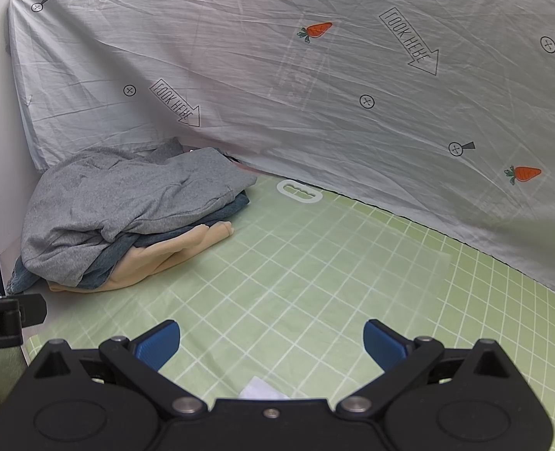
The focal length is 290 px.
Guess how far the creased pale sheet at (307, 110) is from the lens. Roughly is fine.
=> approximately 57cm
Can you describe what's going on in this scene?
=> A black gripper faces a surface marked with a grid of pale lines, with a pile of folded fabric lying at the left. Behind it hangs a wrinkled, light-coloured sheet printed with small pictures, arrows and the words "LOOK HERE".
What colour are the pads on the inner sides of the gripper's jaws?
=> The pads on the gripper's jaws are blue.
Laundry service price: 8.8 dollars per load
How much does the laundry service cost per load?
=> The laundry service costs 8.8 dollars per load.
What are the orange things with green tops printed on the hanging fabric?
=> They are pictures of carrots.
